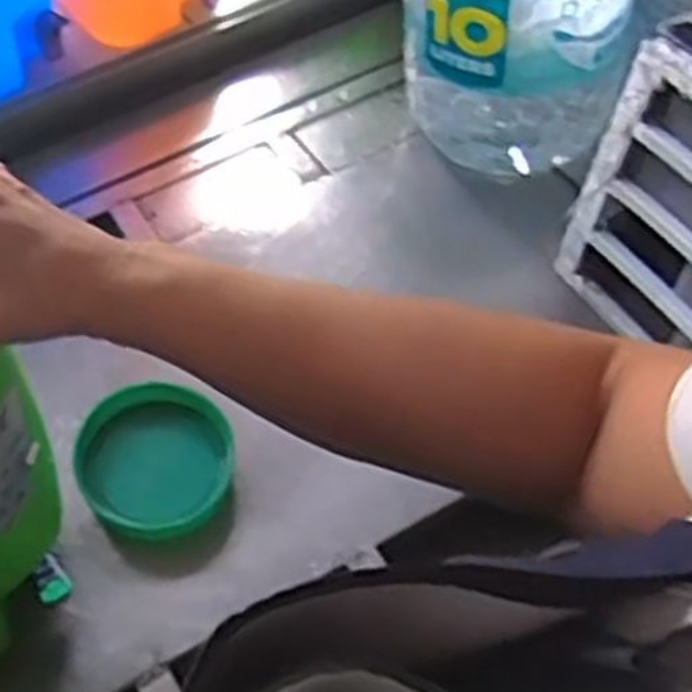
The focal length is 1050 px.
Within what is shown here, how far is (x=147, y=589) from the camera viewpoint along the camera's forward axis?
0.78 m

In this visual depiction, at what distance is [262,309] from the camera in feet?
1.41

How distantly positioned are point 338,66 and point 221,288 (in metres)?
0.71

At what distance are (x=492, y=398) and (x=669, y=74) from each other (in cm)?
41.0

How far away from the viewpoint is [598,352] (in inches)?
17.42

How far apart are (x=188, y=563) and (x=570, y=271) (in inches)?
16.05

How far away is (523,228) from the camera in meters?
1.00

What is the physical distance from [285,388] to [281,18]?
732mm

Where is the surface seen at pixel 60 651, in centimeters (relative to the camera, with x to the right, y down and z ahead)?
(-20.0, 21.2, 73.5)

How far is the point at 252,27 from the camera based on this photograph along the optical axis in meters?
1.07

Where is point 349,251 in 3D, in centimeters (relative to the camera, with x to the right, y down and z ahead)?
(0.1, -8.8, 96.5)

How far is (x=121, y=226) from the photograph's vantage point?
3.126 feet

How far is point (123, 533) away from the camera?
0.78 metres

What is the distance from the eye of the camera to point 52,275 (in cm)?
41.3

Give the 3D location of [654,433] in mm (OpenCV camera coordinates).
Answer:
(107, 29, 404)

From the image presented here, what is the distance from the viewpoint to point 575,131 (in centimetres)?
103.7

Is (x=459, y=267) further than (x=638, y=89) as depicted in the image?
Yes

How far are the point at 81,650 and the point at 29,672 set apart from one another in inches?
1.54

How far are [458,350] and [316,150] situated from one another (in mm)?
626
